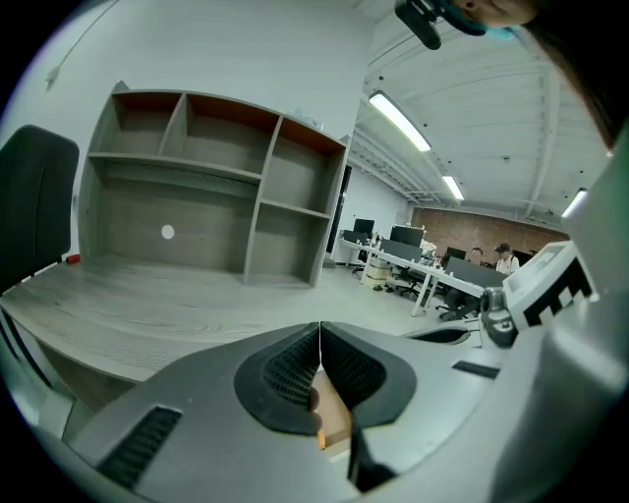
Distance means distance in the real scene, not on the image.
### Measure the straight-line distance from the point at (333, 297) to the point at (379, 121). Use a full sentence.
A straight line from the point at (333, 297) to the point at (379, 121) would be 9.1 ft long.

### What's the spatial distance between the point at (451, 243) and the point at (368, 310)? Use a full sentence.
The distance from the point at (451, 243) to the point at (368, 310) is 13.5 ft.

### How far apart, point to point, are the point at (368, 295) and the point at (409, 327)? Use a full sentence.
Between the point at (368, 295) and the point at (409, 327), the distance is 3.1 ft.

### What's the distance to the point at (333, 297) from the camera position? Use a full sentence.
As far as I can tell, the point at (333, 297) is 1.7 ft from the camera.

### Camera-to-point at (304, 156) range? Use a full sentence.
The point at (304, 156) lies at roughly 1.8 ft from the camera.

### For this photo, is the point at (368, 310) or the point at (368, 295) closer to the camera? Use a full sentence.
When the point at (368, 310) and the point at (368, 295) are compared by distance to the camera, the closer is the point at (368, 310).

